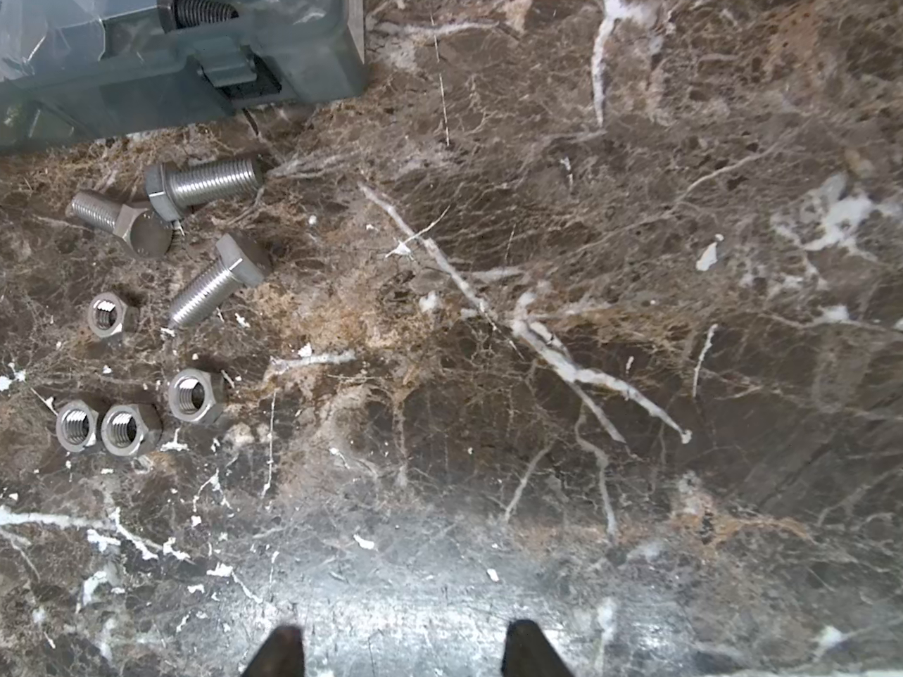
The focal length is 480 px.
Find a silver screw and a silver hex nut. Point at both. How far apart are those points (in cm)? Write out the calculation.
Silver screw: pixel (239, 269), depth ≈ 20.9 cm
Silver hex nut: pixel (197, 401), depth ≈ 23.4 cm
Offset in the image plane ≈ 6.3 cm
Depth offset = 23.4 - 20.9 = 2.5 cm
Total distance = √(offset in the image plane² + depth offset²) = √(6.3² + 2.5²) = 6.8 cm
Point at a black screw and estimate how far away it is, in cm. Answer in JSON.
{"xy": [183, 10], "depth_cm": 22.3}
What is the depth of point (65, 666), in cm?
24.4
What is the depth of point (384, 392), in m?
0.215
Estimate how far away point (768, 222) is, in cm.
18.6
